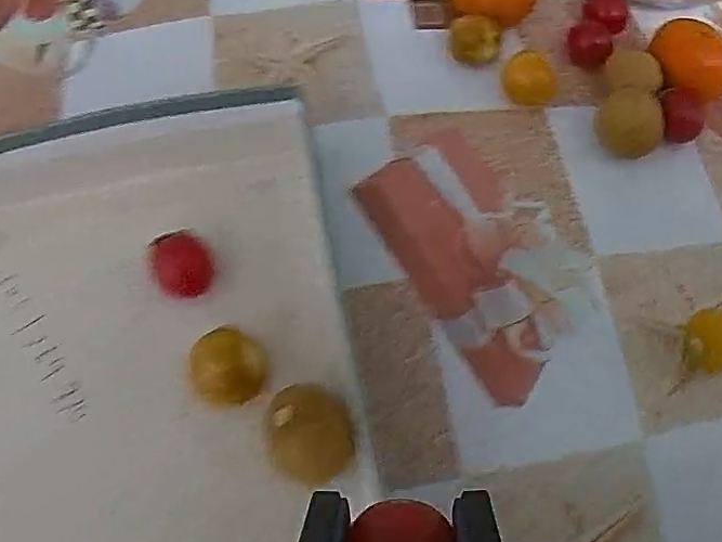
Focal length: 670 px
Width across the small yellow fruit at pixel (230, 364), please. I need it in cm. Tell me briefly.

Just about 2.3 cm.

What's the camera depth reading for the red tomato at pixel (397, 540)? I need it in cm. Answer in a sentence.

I'd say 11.2 cm.

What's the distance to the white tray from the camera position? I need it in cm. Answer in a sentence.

The depth is 18.0 cm.

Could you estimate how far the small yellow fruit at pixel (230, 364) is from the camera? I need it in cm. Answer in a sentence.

I'd estimate 18.5 cm.

